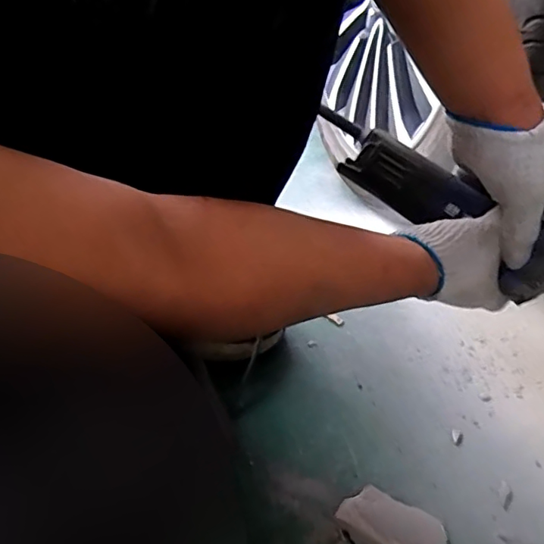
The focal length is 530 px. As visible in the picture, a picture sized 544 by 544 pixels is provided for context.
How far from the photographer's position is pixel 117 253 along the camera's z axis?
0.264 m

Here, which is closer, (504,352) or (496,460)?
(496,460)

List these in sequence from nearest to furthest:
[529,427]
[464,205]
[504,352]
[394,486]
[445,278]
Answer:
[445,278] < [464,205] < [394,486] < [529,427] < [504,352]

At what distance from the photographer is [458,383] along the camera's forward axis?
2.120ft

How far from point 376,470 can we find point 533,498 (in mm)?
157

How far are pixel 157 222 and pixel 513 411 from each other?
0.504 m

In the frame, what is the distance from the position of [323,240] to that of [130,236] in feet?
0.501

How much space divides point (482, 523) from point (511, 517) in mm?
31

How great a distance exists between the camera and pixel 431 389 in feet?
2.092

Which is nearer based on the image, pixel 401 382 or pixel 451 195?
pixel 451 195

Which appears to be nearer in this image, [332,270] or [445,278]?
[332,270]

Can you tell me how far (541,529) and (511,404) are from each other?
0.149 metres

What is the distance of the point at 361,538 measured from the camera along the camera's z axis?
49.8cm

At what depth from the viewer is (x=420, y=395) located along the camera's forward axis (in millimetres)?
632

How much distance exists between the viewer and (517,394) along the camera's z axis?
25.03 inches

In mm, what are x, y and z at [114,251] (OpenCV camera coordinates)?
(-79, -10, 262)

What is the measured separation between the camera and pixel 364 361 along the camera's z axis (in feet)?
2.206

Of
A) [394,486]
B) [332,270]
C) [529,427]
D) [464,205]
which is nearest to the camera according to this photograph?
[332,270]

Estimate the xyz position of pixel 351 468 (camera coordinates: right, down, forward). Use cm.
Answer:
(8.4, 20.8, 55.7)

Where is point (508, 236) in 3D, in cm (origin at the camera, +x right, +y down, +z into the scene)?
(19.9, -2.9, 45.4)

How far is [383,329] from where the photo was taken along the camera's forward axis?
71.4 centimetres

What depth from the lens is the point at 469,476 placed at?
553 millimetres

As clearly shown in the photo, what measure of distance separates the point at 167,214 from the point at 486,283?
0.309 meters
